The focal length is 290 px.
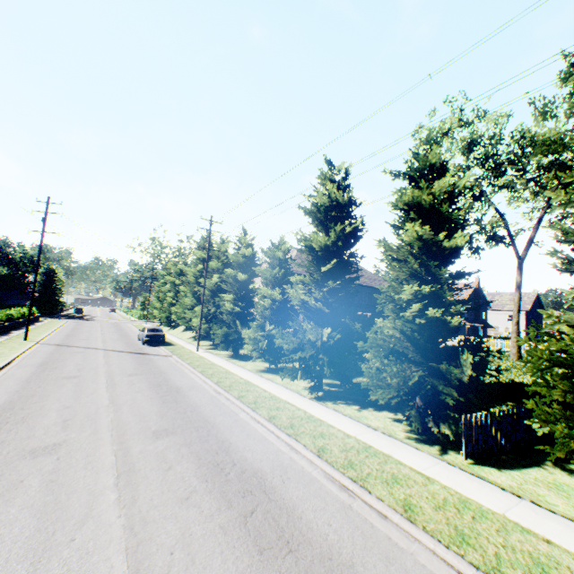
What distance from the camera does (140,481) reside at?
6.10m

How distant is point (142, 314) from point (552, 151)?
70852 mm

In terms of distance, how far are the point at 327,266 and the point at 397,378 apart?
6.37 meters

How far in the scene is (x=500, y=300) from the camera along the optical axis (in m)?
64.8

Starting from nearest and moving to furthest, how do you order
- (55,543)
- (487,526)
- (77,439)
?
(55,543)
(487,526)
(77,439)

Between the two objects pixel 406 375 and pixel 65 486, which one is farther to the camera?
pixel 406 375

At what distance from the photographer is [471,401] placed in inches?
350

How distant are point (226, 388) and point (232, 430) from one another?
14.7ft

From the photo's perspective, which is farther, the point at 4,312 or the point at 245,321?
the point at 4,312

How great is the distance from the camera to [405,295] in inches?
395

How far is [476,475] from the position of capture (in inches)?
285

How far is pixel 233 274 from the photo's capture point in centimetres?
2330

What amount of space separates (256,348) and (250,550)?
47.7 ft

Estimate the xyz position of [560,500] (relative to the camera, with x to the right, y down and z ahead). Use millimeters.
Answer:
(6278, 4917, 6598)

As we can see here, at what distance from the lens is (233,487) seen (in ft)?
20.2

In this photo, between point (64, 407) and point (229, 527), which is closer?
point (229, 527)

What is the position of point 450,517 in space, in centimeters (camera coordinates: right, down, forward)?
(317, 447, 555)

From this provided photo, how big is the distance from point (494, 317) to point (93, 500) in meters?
76.2

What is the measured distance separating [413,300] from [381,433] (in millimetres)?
4727

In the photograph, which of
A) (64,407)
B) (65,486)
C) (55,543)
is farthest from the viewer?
(64,407)

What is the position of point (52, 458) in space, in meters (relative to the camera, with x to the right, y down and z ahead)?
(-5.47, 4.01, 6.70)

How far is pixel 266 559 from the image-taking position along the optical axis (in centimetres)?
441

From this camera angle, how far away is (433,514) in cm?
562
